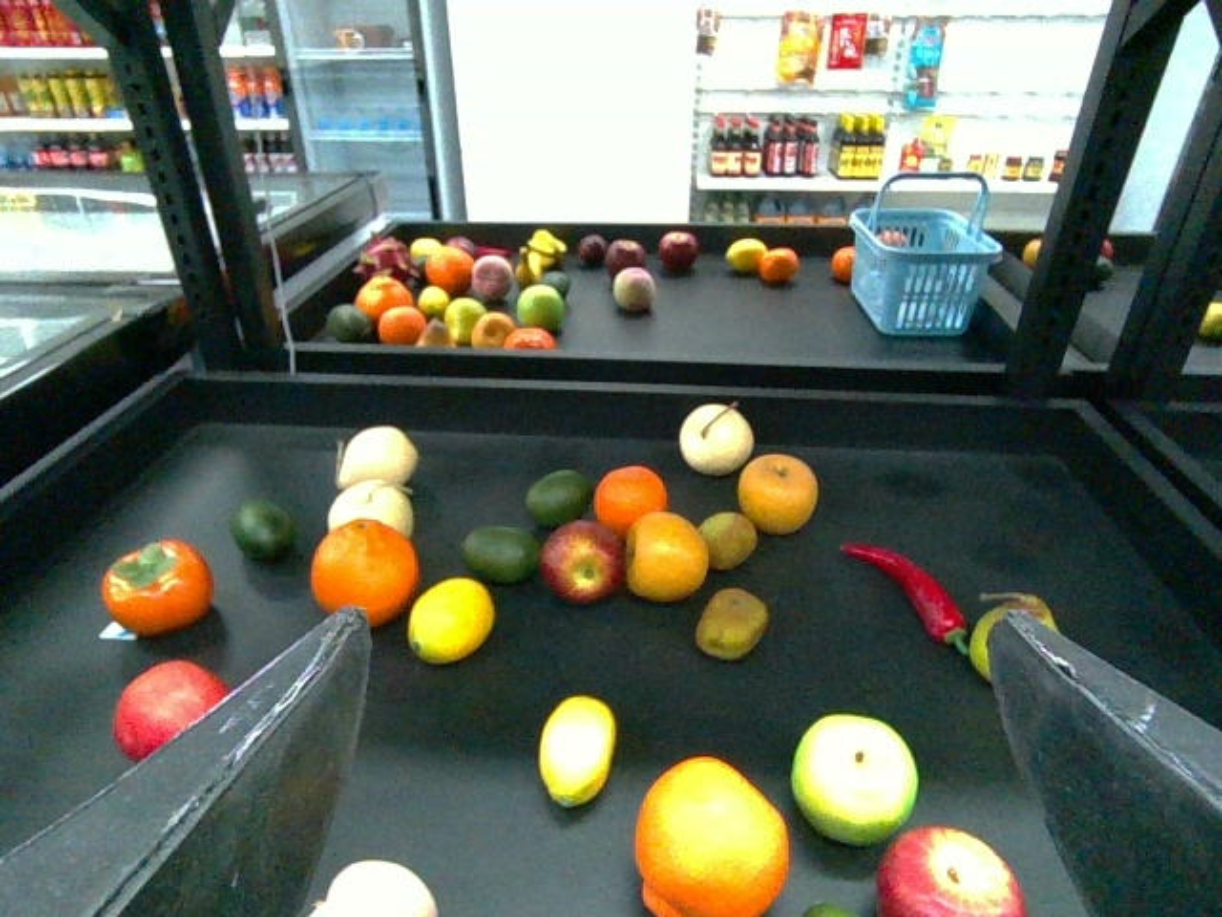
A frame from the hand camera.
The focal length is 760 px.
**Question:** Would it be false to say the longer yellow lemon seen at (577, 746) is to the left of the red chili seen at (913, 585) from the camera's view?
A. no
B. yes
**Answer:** A

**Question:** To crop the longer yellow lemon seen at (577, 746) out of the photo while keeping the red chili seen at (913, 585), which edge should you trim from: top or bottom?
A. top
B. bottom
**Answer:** B

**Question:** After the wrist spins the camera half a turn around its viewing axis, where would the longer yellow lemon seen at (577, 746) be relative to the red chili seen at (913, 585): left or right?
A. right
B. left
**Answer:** A

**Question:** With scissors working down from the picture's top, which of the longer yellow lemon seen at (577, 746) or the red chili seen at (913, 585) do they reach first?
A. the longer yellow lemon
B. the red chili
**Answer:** B

